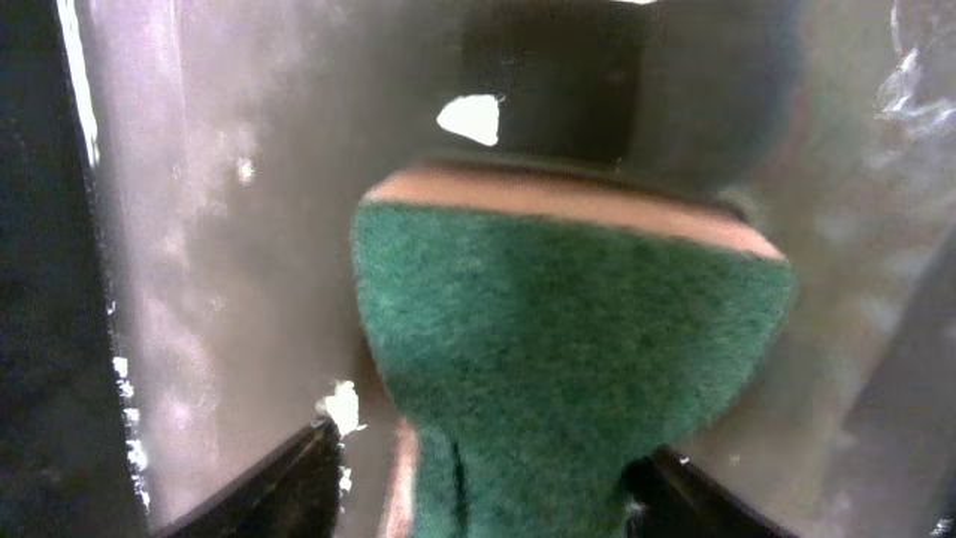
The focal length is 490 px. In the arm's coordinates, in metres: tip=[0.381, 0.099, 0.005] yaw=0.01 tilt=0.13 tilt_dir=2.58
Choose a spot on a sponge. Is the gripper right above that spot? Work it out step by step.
Sponge: at (569, 335)
Where the gripper would land: (472, 444)
Offset right in the image ~ 0.015 m
Offset up in the image ~ 0.032 m
Image right, in the arm's axes = (cos(yaw), sin(yaw)) = (cos(0.01), sin(0.01)) = (1.000, 0.010)
Image up, in the arm's axes = (-sin(yaw), cos(yaw)) = (-0.010, 1.000)
Move = offset right * image right + offset up * image up = 0.015 * (1.000, 0.010) + 0.032 * (-0.010, 1.000) = (0.015, 0.032) m
Target = tip + move = (0.381, 0.099) + (0.015, 0.032) = (0.396, 0.131) m
Length of the move = sqrt(0.015**2 + 0.032**2) = 0.035 m
Lined up (within 0.02 m)? 0.035 >= 0.02, so no
